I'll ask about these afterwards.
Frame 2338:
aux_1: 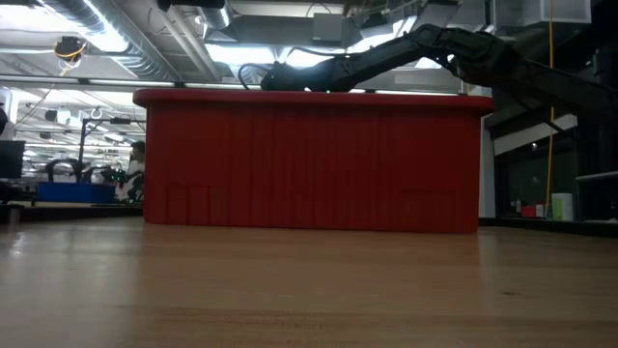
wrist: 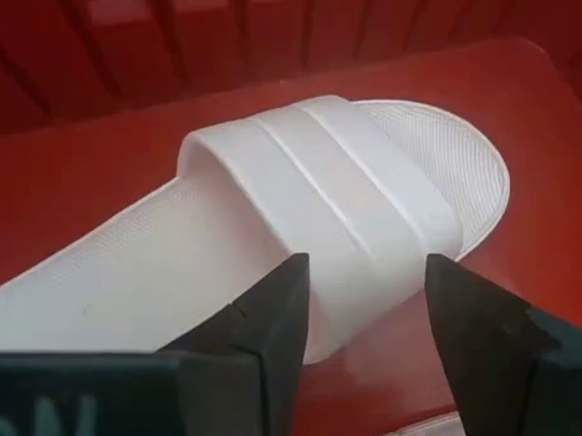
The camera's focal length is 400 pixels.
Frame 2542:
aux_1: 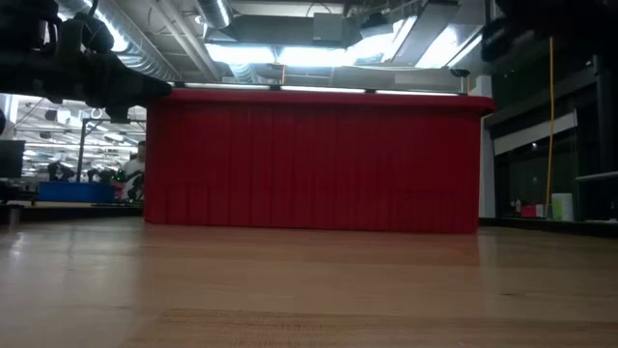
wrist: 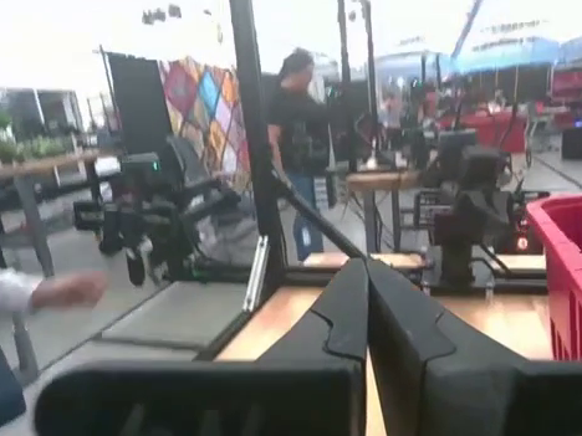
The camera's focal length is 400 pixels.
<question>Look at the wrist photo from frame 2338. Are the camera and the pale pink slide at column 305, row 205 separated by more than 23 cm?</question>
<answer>No</answer>
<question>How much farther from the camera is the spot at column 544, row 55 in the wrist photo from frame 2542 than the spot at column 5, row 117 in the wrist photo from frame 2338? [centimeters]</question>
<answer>412.6 cm</answer>
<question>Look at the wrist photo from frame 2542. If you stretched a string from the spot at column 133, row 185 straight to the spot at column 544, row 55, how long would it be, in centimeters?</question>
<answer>Approx. 507.1 cm</answer>
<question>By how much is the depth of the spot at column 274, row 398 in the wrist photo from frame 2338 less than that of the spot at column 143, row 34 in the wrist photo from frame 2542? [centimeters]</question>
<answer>392.6 cm</answer>
